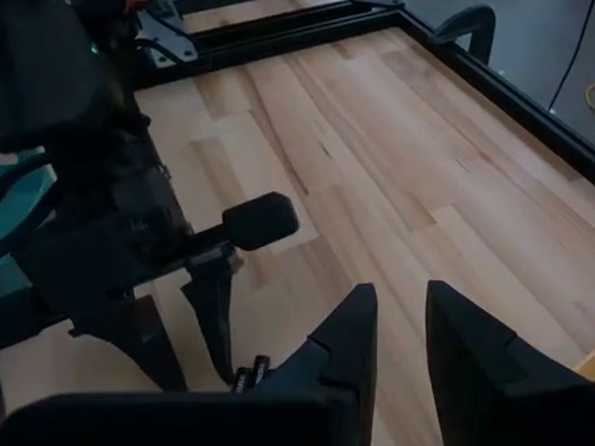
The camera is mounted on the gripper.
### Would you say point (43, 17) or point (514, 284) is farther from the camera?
point (514, 284)

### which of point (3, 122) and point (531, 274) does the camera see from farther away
point (531, 274)

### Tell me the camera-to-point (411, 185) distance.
392 millimeters

